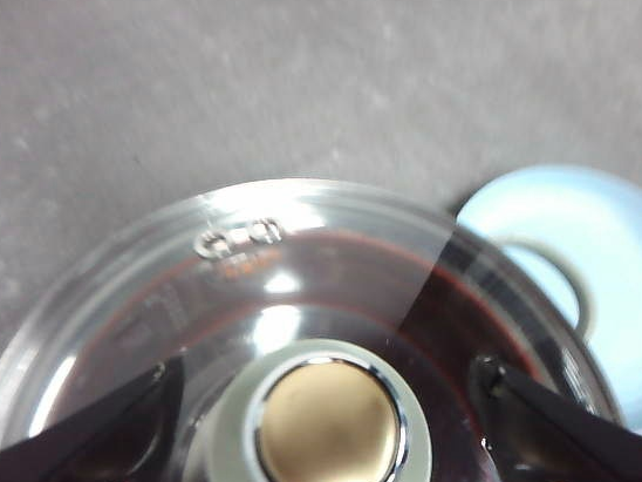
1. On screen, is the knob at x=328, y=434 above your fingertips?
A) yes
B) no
B) no
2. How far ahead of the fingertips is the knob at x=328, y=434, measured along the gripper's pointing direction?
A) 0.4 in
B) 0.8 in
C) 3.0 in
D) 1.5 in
A) 0.4 in
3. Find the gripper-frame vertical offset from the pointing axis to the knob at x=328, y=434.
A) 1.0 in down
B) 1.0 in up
A) 1.0 in down
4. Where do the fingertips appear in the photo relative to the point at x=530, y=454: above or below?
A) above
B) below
A) above
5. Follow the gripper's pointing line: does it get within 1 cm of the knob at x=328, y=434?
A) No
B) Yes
A) No
